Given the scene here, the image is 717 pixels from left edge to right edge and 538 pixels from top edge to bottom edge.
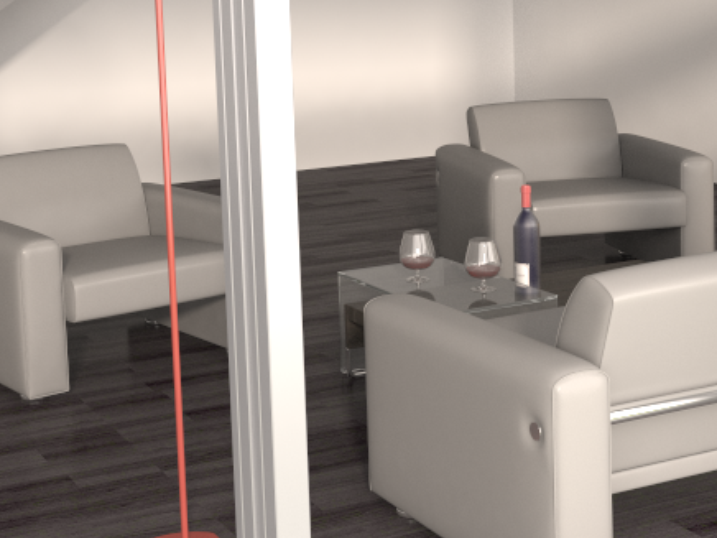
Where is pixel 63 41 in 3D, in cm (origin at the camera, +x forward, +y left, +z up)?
(870, 179, 137)

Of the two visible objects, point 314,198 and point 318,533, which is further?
point 314,198

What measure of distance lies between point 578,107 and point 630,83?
2.75 m

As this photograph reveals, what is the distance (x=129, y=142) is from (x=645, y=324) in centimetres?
632

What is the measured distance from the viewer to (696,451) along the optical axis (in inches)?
132

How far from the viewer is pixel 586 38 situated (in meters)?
9.43

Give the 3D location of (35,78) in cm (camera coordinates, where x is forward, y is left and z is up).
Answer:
(866, 195, 115)

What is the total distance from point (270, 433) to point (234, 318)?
0.19 metres

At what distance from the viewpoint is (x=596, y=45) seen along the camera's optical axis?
935 centimetres

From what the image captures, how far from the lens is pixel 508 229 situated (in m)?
5.77

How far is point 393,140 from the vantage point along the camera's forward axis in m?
9.87

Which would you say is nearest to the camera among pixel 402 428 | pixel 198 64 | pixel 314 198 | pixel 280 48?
pixel 280 48

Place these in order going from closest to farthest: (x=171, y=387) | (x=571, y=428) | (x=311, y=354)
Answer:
1. (x=571, y=428)
2. (x=171, y=387)
3. (x=311, y=354)

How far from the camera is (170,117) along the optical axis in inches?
358

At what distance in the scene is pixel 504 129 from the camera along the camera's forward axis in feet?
20.9

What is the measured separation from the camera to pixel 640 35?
894 centimetres

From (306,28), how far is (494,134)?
3.35 metres

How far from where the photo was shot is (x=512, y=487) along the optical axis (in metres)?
3.15

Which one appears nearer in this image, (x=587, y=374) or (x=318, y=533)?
(x=587, y=374)

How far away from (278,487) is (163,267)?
8.79 feet

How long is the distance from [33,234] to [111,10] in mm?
4442

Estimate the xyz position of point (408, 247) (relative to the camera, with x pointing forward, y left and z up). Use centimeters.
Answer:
(463, -16, 7)

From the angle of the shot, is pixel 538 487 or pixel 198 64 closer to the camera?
pixel 538 487
